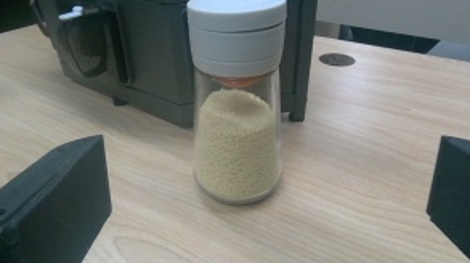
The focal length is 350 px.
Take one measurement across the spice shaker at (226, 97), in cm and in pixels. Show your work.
Physical size ≈ 5.7 cm
Edges: (196, 97), (279, 97)
Size in the image = 279 - 196 = 83 px
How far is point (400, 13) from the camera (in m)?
1.465
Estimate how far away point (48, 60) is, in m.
0.543
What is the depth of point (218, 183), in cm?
25.8
